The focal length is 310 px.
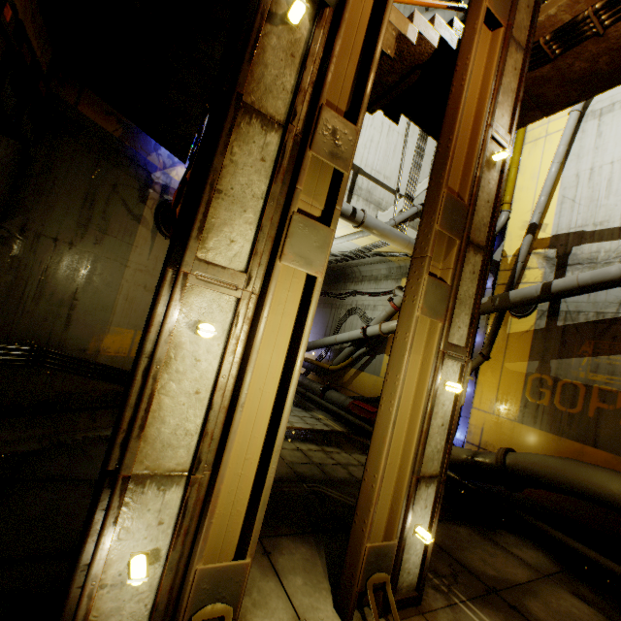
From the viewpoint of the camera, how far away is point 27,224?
183 inches

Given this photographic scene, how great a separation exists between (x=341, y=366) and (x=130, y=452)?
41.8 feet

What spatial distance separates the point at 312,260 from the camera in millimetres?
2807

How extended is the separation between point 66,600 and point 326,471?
218 inches

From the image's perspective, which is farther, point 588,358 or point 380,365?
point 380,365

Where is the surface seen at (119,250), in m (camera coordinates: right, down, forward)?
(-3.62, -1.13, 5.90)

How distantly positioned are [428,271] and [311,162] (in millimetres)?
1751

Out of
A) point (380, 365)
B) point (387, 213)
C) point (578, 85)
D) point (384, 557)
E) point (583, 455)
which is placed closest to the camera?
point (384, 557)

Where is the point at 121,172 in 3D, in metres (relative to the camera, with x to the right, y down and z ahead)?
(-3.45, -2.53, 5.68)

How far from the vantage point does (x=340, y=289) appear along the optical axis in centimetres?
1803

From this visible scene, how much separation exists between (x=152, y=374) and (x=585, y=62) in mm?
7696

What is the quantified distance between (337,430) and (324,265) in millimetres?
9053

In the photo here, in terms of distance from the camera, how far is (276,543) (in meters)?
4.16

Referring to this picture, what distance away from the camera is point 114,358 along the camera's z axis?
618cm

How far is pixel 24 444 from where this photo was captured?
16.1 ft

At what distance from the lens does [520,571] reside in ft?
16.2

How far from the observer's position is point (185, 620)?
2.38 m

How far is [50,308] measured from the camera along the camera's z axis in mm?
5094

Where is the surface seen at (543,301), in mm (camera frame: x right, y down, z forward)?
(5930, -234, 7891)

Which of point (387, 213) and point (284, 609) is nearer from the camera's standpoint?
point (284, 609)

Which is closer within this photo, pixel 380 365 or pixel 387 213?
pixel 387 213

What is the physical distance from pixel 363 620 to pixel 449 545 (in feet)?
8.73

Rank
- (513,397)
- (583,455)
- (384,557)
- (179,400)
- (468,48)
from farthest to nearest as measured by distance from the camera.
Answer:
(513,397), (583,455), (468,48), (384,557), (179,400)
